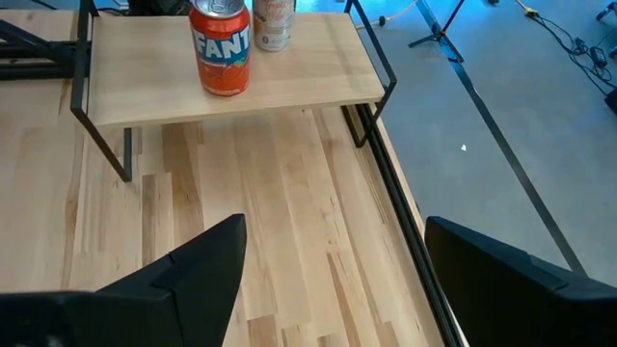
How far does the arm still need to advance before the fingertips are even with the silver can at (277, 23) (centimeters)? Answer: 39.9 centimeters
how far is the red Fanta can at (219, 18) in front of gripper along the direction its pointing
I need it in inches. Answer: 10.4 inches
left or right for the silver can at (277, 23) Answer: left
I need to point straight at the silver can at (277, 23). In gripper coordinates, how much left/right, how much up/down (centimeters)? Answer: left: 6.5 centimeters, then up: 10.1 centimeters
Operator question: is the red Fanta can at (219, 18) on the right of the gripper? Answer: no
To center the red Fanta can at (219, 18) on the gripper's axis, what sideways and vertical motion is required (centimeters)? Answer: left: 11.0 centimeters, then up: 9.3 centimeters
